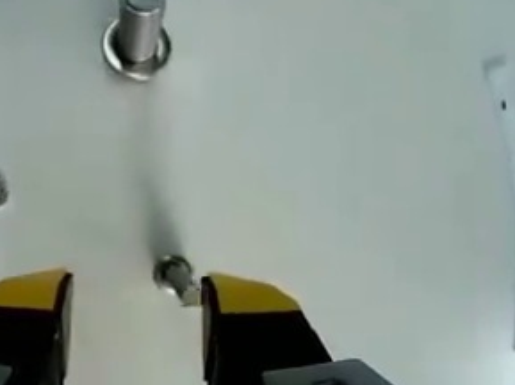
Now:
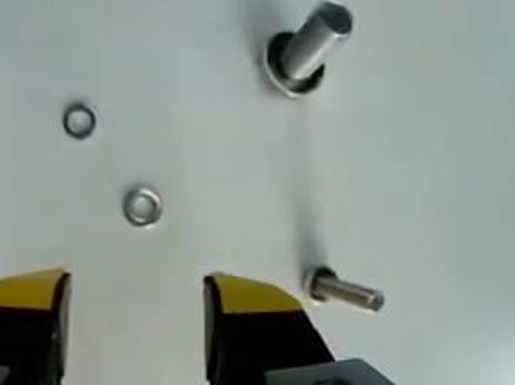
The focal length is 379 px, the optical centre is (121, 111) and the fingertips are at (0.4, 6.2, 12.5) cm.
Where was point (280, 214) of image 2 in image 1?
[121, 199]
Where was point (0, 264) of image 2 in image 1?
out of view
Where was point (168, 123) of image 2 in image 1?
[15, 112]
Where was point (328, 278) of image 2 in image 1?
[177, 268]
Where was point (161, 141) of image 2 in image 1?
[8, 129]
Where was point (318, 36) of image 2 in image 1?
[134, 16]
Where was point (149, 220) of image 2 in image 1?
out of view
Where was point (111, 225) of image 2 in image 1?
out of view
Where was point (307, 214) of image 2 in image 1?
[156, 200]
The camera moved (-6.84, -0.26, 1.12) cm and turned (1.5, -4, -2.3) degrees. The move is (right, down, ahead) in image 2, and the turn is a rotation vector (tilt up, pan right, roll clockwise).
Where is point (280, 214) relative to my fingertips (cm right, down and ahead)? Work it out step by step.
Match in image 1: (121, 199)
Lens distortion: too large to triangulate
Estimated depth ~ 17.9 cm
Right of the camera ~ 8.2 cm
Down from the camera ~ 5.3 cm
Offset = (right, down, depth) - fingertips = (8.2, 5.3, 17.9) - (0.4, 6.2, 12.5) = (7.8, -0.9, 5.4) cm
If I closed now, would that point be between the fingertips? no
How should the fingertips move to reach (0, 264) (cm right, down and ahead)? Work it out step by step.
Match in image 1: out of view, so can't triangulate
Estimated depth ~ 17.9 cm
Right of the camera ~ -6.3 cm
Down from the camera ~ 8.0 cm
Offset = (right, down, depth) - fingertips = (-6.3, 8.0, 17.9) - (0.4, 6.2, 12.5) = (-6.7, 1.8, 5.4) cm
If I closed now, would that point be between the fingertips? no
